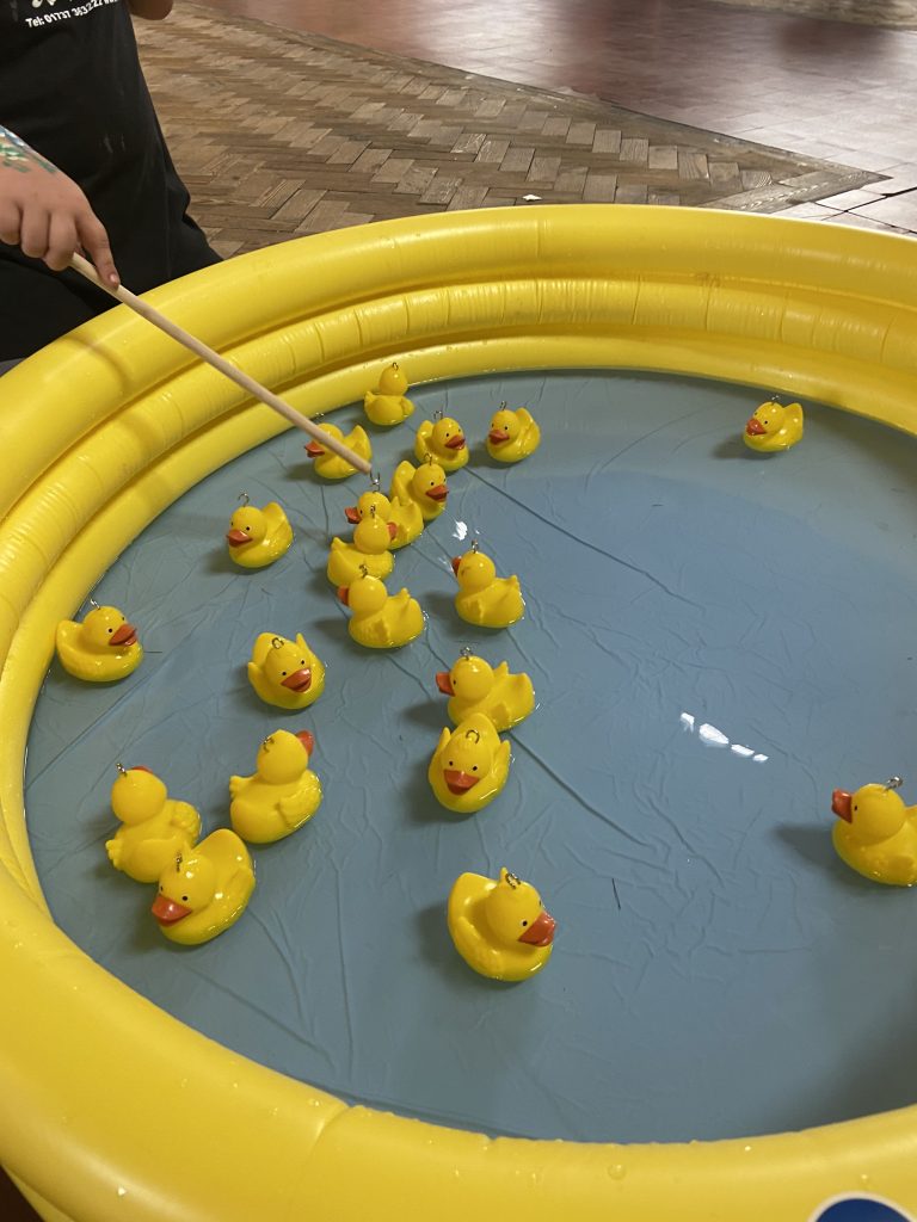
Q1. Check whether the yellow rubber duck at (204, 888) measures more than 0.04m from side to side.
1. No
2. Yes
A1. 2

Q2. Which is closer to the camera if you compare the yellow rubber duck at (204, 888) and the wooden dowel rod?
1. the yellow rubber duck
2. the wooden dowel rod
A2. 1

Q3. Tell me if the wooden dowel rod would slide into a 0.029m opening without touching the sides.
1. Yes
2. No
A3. 1

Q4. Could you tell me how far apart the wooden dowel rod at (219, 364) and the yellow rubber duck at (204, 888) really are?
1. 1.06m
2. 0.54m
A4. 2

